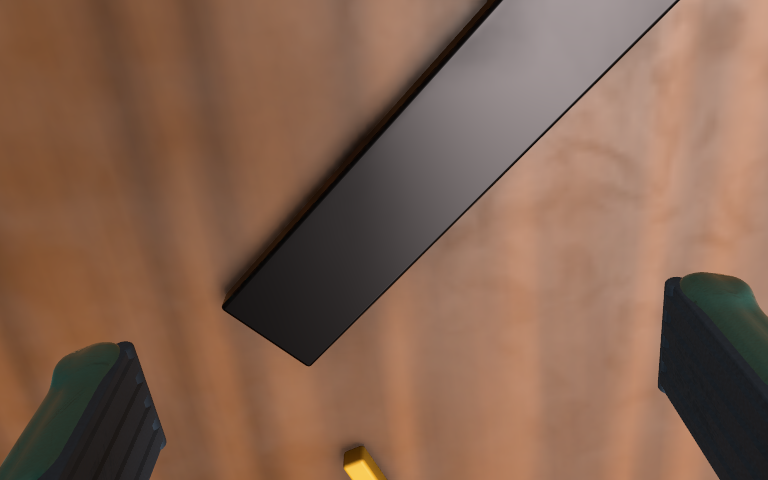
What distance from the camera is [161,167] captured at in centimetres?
29.4

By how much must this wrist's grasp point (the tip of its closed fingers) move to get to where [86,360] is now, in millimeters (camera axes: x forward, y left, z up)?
(-11, 55, 2)

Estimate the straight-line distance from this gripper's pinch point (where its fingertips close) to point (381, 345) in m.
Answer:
0.203

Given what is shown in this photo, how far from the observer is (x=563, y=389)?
0.347 m

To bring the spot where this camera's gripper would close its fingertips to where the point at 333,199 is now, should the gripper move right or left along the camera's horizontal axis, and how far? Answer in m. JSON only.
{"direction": "left", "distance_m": 0.024}

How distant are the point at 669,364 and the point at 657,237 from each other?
0.639ft

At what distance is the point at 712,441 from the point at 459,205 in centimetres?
18.0

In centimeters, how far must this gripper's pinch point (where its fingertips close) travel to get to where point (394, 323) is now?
19.6

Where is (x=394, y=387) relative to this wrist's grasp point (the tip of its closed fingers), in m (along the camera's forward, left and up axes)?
(0.212, -0.002, -0.049)

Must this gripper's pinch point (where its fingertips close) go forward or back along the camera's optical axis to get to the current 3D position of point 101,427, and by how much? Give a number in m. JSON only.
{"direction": "back", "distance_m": 0.021}

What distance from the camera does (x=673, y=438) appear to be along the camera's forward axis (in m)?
0.362

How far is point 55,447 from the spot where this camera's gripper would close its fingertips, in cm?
6.0

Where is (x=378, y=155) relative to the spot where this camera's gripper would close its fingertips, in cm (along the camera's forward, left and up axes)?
(14.4, 0.6, 5.6)

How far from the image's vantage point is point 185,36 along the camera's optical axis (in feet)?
0.885

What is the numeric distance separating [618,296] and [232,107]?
18.9 centimetres

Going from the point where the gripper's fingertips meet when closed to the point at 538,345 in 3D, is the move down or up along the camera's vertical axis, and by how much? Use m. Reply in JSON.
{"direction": "down", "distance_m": 0.027}

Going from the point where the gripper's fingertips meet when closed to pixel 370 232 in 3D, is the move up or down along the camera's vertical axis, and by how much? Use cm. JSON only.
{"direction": "up", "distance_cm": 2.6}

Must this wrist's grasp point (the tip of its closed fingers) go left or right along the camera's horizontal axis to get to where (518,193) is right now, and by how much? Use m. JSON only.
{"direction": "right", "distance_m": 0.053}

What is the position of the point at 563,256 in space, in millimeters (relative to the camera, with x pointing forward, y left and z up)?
(314, -79, -7)

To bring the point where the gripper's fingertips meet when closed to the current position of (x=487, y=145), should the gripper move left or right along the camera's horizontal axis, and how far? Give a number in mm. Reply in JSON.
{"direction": "right", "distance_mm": 37}
